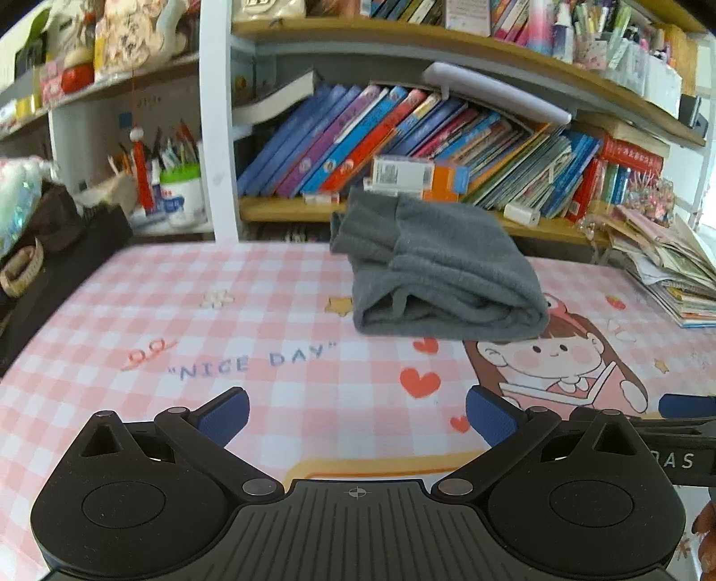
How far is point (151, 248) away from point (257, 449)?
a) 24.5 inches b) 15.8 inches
b
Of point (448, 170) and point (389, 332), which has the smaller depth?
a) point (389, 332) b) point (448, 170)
a
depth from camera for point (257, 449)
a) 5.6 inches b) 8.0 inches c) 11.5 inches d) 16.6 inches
b
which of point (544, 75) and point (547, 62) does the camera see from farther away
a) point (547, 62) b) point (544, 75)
b
